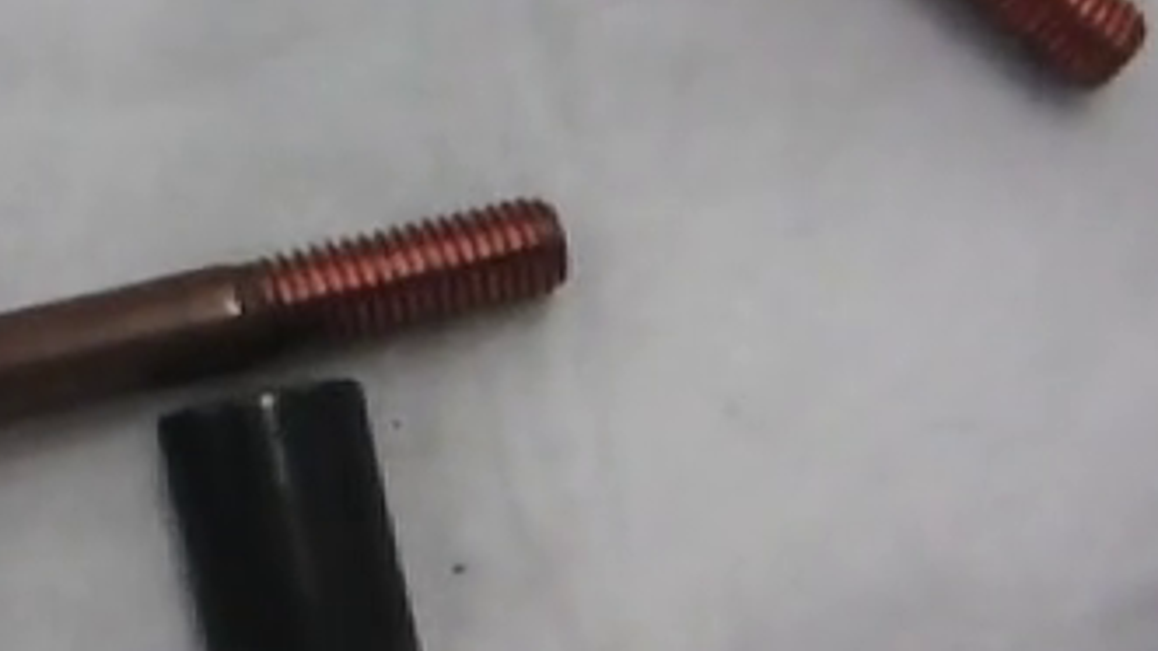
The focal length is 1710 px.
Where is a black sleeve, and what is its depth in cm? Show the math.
Pixel: (299, 589)
Edges: (198, 613), (399, 569)
Apparent size = √((399 - 198)² + (613 - 569)²) = 206 px
Actual size ≈ 1.8 cm
Distance from the camera = focal length × actual size / apparent size = 1710 × 1.8 / 206 = 14.9 cm
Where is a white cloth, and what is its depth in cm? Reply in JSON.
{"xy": [575, 169], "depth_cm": 16.4}
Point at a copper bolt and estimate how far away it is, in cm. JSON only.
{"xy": [89, 355], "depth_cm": 14.9}
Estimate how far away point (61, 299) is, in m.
0.16
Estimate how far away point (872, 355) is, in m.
0.17
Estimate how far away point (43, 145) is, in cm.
15.8
